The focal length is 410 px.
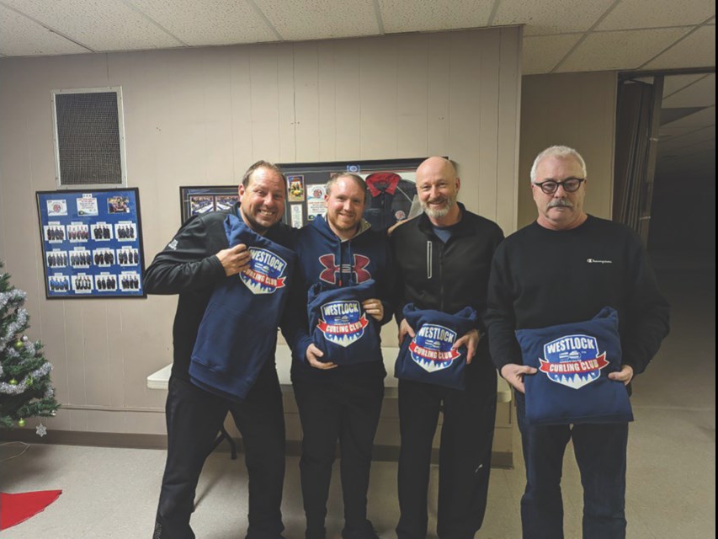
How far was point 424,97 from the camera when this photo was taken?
2.69 metres

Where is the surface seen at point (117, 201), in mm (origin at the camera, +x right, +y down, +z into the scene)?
(-1748, -490, 2975)

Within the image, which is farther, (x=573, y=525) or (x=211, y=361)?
(x=573, y=525)

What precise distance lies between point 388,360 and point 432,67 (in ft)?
6.22

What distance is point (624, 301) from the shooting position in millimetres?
1585

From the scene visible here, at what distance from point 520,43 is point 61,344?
385cm

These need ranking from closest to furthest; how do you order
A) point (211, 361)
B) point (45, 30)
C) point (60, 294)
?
point (211, 361) < point (45, 30) < point (60, 294)

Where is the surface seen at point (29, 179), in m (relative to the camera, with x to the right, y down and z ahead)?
(-2.43, -0.66, 3.03)

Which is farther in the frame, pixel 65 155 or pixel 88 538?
pixel 65 155

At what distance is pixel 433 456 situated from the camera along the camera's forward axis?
113 inches

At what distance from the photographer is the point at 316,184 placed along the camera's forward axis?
284cm

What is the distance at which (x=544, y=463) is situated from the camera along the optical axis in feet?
5.39

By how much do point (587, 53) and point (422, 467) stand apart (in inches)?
119

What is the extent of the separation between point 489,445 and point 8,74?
396cm

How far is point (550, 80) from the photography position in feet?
11.2

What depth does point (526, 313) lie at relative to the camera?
161cm

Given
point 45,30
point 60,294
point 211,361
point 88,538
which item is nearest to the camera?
point 211,361

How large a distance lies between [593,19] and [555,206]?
1.72m

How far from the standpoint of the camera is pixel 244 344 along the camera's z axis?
180 centimetres

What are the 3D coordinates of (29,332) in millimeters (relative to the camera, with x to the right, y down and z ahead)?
(-2511, 479, 3134)

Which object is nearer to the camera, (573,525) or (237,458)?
(573,525)

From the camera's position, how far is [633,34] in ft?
8.91

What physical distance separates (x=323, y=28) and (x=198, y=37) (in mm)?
826
